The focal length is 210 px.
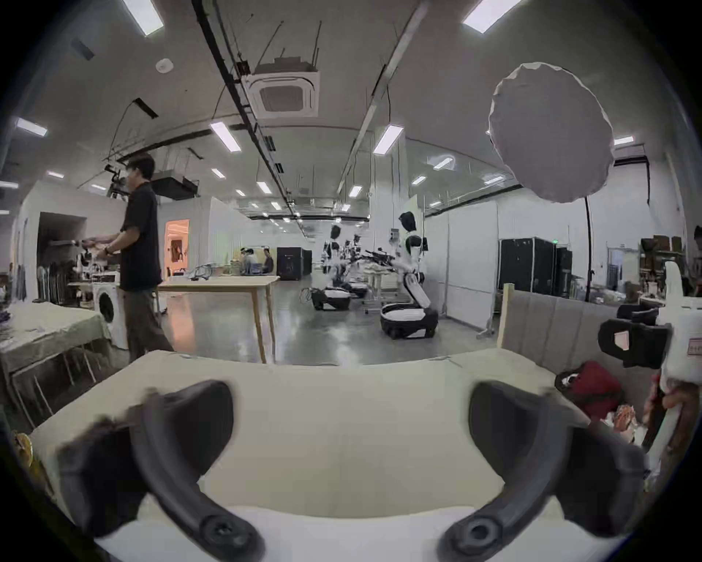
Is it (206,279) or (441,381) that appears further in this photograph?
(206,279)

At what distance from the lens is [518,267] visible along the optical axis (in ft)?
10.38

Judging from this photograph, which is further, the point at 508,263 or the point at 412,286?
the point at 508,263

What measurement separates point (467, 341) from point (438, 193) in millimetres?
6885

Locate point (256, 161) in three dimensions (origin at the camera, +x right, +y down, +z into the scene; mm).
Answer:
(-3235, -4108, 5868)

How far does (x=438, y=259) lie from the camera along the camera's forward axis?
11.164ft

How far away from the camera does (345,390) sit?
708 millimetres

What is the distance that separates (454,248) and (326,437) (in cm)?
317.8

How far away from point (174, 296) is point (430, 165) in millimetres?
9089

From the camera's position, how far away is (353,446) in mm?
431

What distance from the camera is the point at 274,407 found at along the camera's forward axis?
0.57 meters

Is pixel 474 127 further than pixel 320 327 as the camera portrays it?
Yes

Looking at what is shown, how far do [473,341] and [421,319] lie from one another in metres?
0.74

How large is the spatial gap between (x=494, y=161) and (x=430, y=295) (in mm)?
6599

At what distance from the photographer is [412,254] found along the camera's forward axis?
2278 mm

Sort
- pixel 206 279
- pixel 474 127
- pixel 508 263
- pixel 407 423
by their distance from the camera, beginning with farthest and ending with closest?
pixel 474 127
pixel 508 263
pixel 206 279
pixel 407 423

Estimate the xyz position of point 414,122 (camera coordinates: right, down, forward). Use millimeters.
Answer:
(1830, -4628, 4686)

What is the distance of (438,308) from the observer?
3.40 m

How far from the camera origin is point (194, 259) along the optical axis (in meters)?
5.42

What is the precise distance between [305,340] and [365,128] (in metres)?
4.74

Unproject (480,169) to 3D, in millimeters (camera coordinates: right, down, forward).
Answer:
(5063, -4405, 6372)

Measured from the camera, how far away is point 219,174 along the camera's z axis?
19.273 feet

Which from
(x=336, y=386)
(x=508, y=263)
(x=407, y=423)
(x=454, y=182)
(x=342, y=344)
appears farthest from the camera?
(x=454, y=182)
